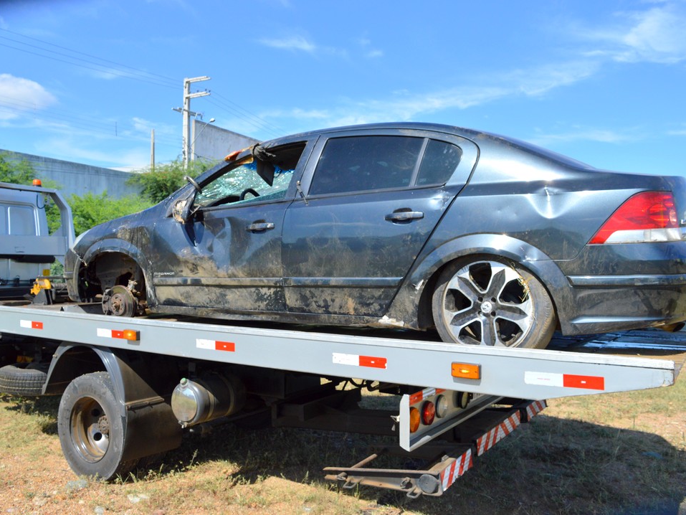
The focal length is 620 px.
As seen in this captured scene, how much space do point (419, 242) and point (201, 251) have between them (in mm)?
1602

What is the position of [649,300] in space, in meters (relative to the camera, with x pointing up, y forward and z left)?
(-0.19, 2.80, -1.36)

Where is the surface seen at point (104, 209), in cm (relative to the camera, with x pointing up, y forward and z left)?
(165, 2136, 826)

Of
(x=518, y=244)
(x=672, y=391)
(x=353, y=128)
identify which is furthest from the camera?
(x=672, y=391)

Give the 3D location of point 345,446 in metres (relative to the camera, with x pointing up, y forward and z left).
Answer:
(-1.65, 5.46, -0.02)

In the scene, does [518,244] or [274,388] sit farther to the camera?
[274,388]

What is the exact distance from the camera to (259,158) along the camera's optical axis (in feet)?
13.9

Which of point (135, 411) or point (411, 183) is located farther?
point (135, 411)

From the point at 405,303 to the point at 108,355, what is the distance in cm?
228

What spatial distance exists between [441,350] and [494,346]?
30 cm

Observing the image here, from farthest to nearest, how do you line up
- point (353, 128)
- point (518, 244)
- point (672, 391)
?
point (672, 391) → point (353, 128) → point (518, 244)

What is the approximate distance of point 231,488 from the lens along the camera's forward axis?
4.36 m

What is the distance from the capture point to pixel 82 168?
26677 mm

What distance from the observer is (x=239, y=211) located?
4024mm

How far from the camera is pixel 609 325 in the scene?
2856 mm

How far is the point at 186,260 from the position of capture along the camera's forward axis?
4202mm

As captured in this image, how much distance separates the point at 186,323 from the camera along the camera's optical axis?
399cm

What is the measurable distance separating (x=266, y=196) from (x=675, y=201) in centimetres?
234

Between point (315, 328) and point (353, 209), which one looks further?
point (315, 328)

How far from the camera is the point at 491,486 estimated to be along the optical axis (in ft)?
14.7

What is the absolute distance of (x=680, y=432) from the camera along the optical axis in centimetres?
584

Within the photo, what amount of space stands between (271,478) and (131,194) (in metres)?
25.0

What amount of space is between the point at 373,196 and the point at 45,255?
561cm
